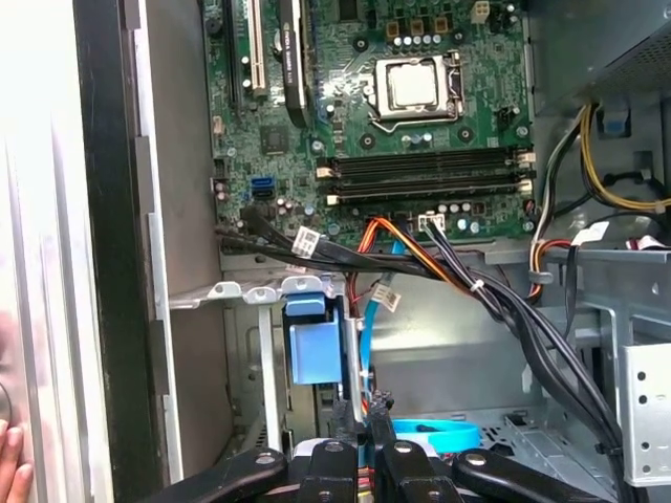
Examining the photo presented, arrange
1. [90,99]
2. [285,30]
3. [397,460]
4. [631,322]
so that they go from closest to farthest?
[397,460] → [90,99] → [631,322] → [285,30]

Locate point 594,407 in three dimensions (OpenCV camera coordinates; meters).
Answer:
(0.136, 0.078, 0.214)

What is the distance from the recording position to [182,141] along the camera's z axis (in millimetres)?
264

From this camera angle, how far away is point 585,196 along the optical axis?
0.320 m

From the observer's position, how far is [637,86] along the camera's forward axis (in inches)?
10.63

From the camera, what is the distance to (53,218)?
34.3 centimetres

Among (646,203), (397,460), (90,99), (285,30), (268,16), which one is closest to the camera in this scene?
(397,460)

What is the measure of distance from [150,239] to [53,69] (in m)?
0.272

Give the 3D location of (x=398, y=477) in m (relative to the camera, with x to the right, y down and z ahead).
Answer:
(0.015, 0.052, 0.097)

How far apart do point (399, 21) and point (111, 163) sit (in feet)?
0.821

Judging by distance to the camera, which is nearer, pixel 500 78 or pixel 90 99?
pixel 90 99

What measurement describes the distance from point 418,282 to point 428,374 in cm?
7.6

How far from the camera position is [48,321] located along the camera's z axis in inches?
13.62

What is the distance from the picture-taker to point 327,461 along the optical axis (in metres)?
0.106

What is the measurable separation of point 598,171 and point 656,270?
0.156m

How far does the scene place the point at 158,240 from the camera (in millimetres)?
171

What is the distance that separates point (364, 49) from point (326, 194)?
0.116 metres

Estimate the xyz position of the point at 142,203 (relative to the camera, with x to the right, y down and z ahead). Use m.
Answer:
(-0.078, -0.022, 0.168)

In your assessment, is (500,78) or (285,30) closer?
(285,30)

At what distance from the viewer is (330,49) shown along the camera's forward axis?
31.7cm

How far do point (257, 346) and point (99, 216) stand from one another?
19.7cm

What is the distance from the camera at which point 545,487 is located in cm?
9.6
